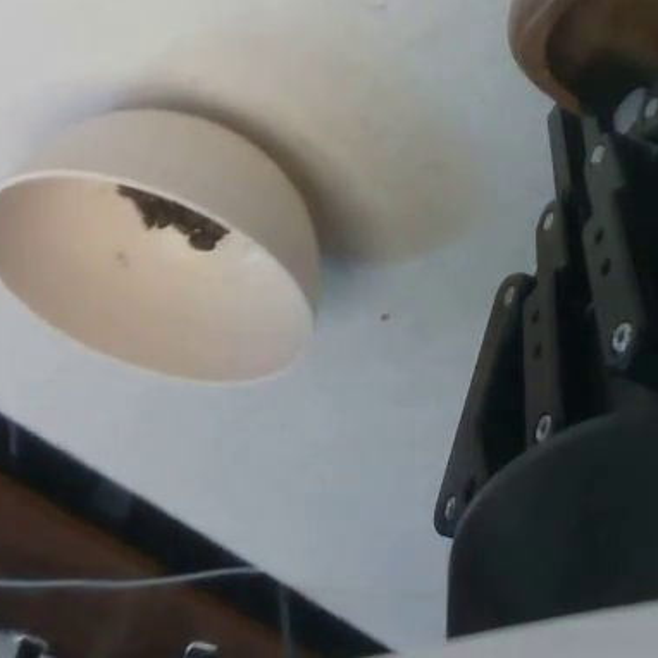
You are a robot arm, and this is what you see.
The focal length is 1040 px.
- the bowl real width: 4.3 in
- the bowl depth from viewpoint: 16.5 in
